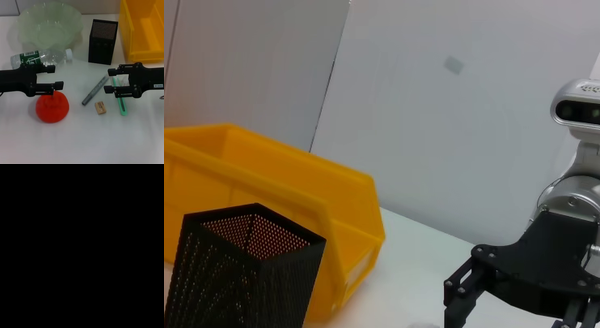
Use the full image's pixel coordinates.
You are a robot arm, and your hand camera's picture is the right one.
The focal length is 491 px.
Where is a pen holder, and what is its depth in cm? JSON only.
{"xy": [240, 304], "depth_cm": 30.8}
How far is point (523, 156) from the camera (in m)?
0.807
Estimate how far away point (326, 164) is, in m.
0.533
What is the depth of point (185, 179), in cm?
44.1
